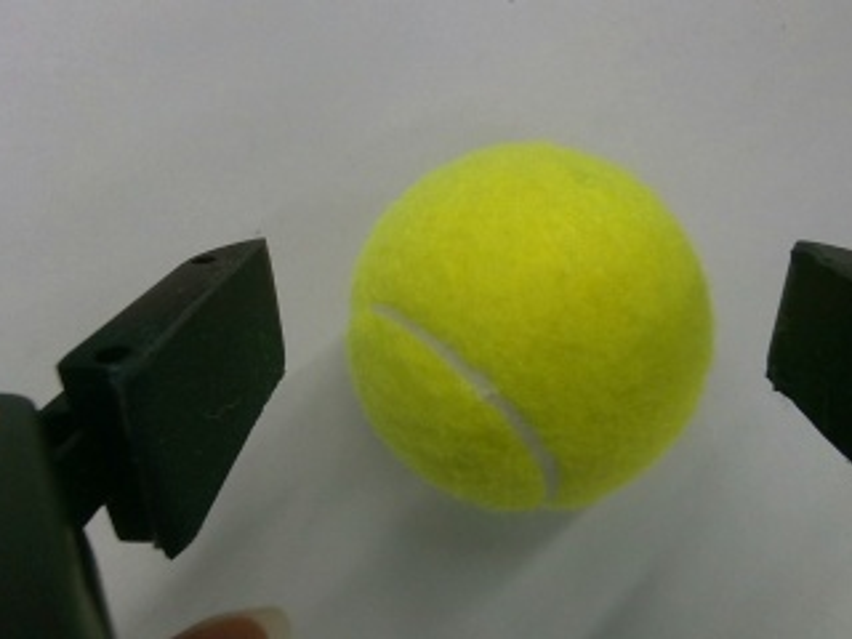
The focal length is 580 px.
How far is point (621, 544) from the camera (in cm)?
13.6
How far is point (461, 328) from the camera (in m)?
0.080
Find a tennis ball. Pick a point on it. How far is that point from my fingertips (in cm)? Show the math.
Where the fingertips would meet: at (515, 294), depth ~ 10.8 cm
Tennis ball: at (531, 339), depth ~ 7.9 cm
Forward = object depth - fingertip depth = 7.9 - 10.8 = -2.9 cm
Right of the fingertips ~ 0.1 cm
Down from the fingertips ~ 0.7 cm
Distance = sqrt(forward**2 + right**2 + down**2) = sqrt((-2.9)**2 + 0.1**2 + 0.7**2) = 3.0 cm
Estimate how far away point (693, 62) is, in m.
0.168
